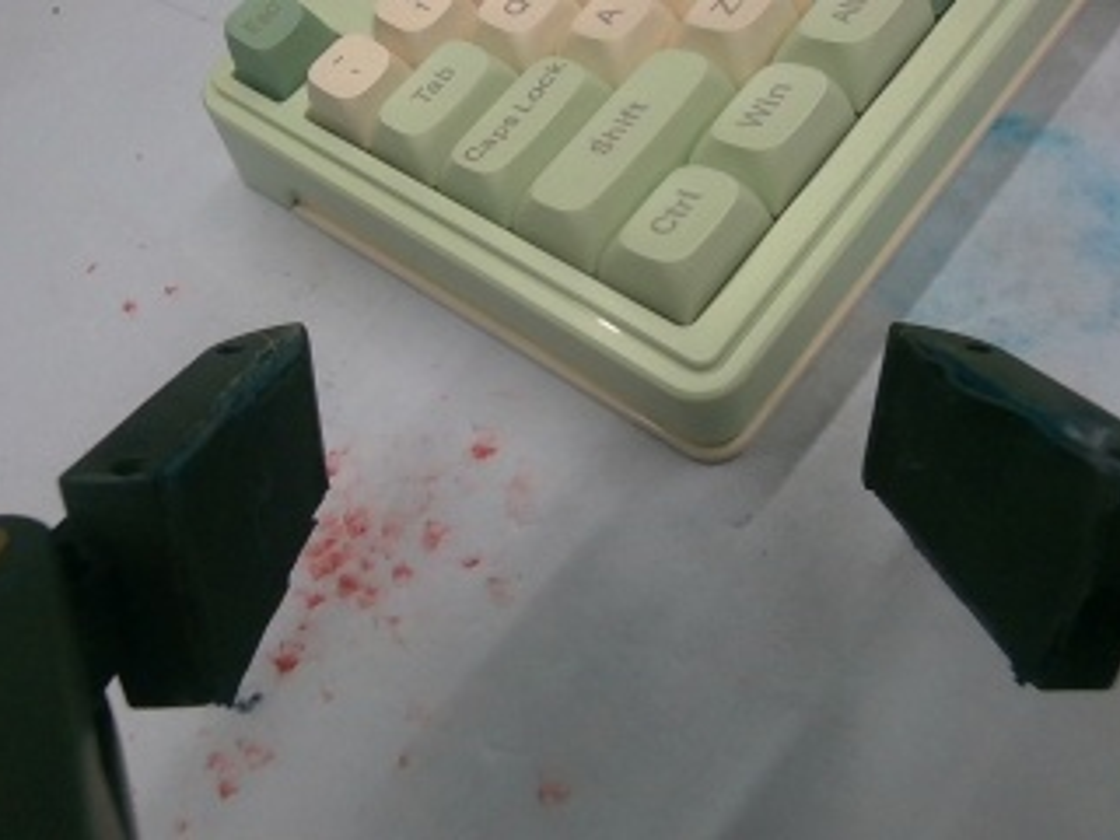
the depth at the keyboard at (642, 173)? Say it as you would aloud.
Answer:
Twelve centimetres
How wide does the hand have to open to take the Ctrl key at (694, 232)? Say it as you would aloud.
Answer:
Two centimetres
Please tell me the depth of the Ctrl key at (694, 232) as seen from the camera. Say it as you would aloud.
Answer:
Eleven centimetres
